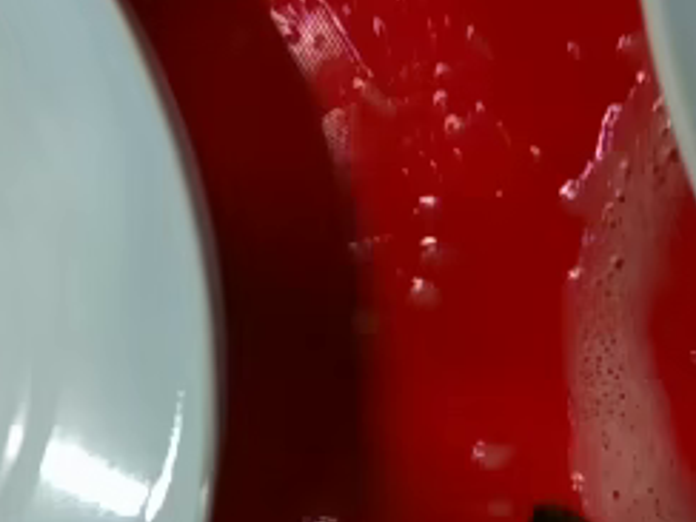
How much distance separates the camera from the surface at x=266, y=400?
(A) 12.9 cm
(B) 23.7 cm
A
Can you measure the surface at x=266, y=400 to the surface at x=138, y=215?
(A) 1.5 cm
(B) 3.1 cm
B
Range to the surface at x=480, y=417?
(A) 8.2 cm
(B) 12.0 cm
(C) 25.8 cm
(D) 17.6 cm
B
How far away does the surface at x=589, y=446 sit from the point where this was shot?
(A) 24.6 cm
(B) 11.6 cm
B
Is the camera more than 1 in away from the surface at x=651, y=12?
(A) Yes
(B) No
A
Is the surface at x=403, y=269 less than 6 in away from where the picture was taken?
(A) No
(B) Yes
B
